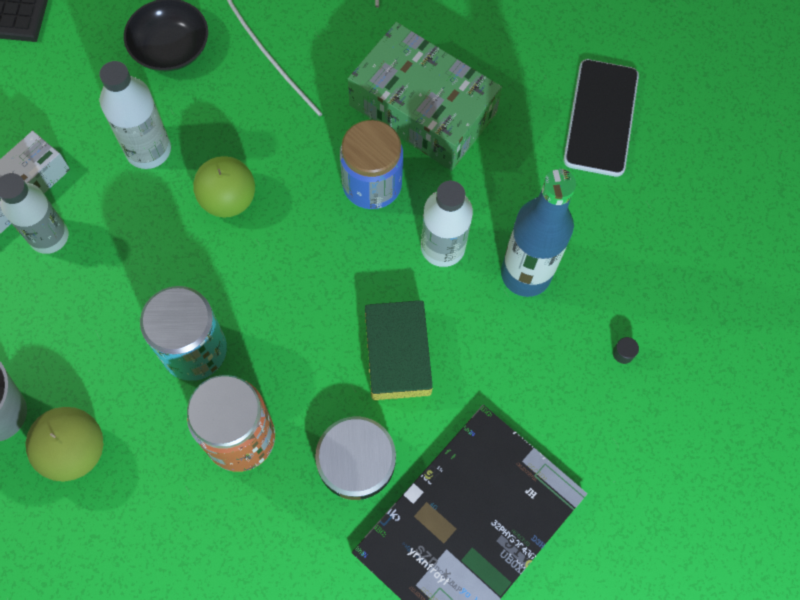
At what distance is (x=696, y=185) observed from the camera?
119.8 cm

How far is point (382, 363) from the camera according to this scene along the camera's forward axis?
108.0 centimetres

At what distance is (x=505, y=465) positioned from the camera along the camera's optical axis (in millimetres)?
1062

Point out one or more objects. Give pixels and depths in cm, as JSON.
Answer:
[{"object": "sponge", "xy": [398, 350], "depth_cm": 108.5}, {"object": "book", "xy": [470, 517], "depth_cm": 104.3}]

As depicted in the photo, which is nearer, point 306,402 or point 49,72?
point 306,402

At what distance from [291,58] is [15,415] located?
1.788 feet

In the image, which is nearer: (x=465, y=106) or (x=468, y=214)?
(x=468, y=214)

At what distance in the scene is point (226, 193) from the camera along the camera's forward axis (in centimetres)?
111.8

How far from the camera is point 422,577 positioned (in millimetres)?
1021

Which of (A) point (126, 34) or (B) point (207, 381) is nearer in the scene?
(B) point (207, 381)

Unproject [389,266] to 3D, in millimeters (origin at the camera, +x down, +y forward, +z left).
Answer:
(-39, 1154, 12)

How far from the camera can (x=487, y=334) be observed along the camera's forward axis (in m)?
1.13

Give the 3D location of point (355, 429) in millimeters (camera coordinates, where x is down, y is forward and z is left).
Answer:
(138, 1052, 47)

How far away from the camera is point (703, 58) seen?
1.26 m

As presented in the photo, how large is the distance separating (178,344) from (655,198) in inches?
23.20

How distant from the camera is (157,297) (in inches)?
40.11

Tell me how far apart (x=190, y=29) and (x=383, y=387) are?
0.54 metres

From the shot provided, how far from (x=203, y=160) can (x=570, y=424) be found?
53.6 cm
